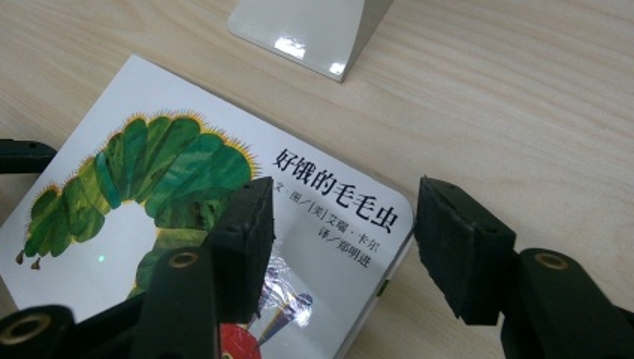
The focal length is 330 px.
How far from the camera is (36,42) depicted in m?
0.223

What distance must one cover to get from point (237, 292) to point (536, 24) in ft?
0.633

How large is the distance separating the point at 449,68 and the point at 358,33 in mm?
51

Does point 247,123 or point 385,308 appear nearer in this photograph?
point 385,308

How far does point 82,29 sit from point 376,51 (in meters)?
0.197

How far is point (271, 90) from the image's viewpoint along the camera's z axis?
184mm

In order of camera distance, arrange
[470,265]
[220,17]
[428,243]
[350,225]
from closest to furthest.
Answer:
[470,265], [428,243], [350,225], [220,17]

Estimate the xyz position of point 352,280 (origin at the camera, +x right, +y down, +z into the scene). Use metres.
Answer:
(0.014, 0.040, 0.128)

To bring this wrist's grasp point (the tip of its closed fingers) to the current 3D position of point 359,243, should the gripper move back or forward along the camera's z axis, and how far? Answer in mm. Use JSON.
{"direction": "forward", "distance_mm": 19}

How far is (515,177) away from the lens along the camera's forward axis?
152 mm

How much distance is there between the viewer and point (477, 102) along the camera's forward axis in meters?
0.163

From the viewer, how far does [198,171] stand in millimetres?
168

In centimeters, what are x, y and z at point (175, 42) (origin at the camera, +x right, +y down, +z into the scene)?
(-8.8, -8.6, 20.3)

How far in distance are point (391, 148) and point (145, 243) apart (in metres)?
0.132

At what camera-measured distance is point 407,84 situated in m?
0.171

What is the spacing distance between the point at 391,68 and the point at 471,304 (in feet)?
0.442

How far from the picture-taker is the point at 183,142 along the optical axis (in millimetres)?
173

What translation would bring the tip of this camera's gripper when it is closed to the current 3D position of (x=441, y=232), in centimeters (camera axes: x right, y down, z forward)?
(2.4, 0.8, -2.7)

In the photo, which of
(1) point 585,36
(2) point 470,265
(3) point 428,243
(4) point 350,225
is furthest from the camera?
(1) point 585,36

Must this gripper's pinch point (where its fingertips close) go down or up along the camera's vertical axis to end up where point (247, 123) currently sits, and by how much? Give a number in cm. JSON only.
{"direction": "up", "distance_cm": 3.6}

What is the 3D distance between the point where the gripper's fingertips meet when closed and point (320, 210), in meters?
0.034

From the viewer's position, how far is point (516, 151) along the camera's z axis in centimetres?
15.5

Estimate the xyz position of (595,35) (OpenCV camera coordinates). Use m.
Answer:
(0.139, -0.072, 0.161)

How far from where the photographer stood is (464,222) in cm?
7.5

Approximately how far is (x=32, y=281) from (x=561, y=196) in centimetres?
26.9

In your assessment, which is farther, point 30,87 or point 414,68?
point 30,87

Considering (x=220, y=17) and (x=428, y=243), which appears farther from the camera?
(x=220, y=17)
